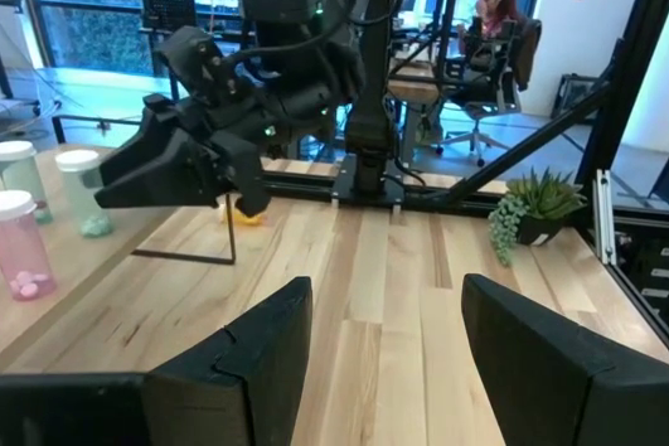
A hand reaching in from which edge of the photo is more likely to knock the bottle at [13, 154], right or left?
Left
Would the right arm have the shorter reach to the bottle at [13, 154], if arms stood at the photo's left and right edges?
No
